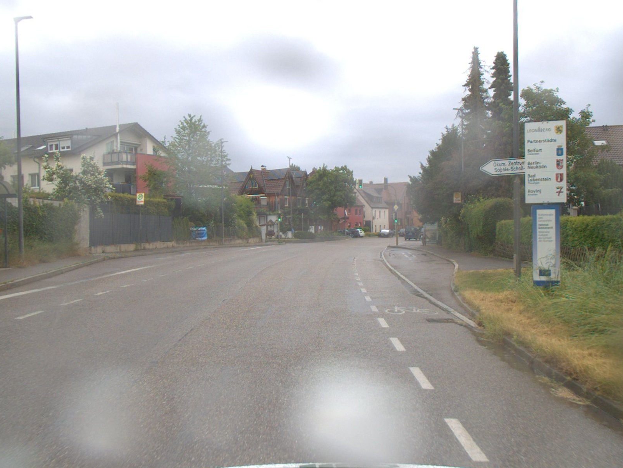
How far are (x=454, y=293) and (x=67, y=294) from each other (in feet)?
30.0

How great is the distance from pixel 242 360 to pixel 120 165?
53.9m

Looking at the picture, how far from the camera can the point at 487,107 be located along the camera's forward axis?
47.4 meters

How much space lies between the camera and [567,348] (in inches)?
268

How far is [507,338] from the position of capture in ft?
28.9

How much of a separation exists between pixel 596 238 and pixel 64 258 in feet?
67.9

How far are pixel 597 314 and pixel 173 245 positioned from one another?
38.8 metres

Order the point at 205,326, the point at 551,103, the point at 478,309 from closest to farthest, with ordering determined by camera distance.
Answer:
the point at 205,326
the point at 478,309
the point at 551,103

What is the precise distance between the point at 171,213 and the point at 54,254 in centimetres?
1886

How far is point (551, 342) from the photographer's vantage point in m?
7.31

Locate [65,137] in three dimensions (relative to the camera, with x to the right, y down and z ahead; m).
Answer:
(-22.48, -8.44, 57.62)

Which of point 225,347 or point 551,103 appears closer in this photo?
point 225,347

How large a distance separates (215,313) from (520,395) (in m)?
6.97

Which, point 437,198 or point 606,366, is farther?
point 437,198

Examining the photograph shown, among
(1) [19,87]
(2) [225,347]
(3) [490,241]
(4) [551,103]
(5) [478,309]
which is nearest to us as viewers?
(2) [225,347]

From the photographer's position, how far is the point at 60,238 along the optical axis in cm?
2750

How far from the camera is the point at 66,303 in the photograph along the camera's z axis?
41.9 feet

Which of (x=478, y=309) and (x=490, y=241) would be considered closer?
(x=478, y=309)

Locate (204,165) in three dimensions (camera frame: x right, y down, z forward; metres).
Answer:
(-9.27, -5.64, 54.44)

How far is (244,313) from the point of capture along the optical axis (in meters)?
11.8

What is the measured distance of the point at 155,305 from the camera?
12.8 metres

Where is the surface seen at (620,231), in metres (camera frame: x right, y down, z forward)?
(7.88, -0.07, 15.95)

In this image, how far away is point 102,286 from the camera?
1680 cm
